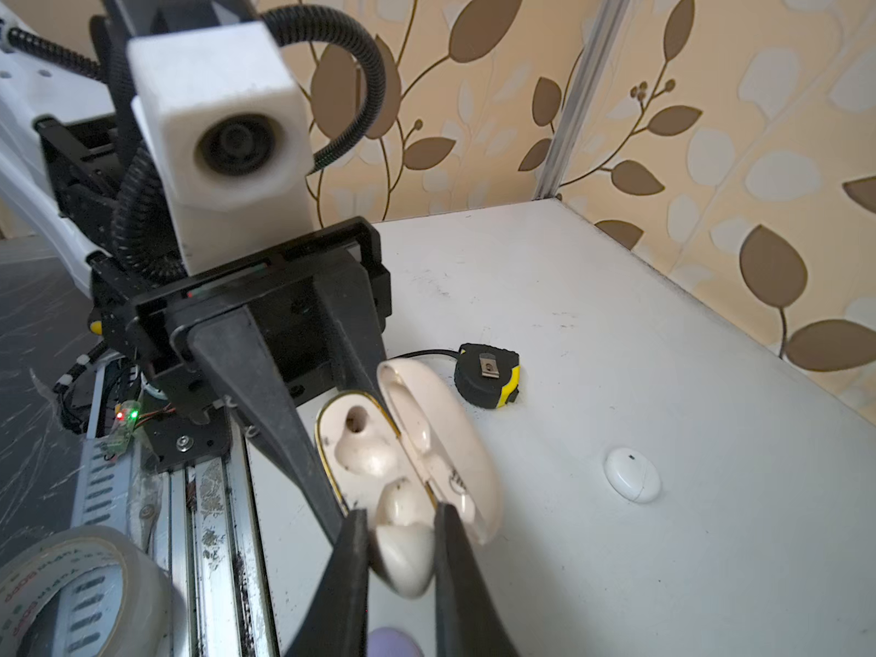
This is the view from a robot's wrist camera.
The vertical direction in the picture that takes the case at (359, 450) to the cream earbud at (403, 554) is down.
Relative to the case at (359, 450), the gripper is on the right.
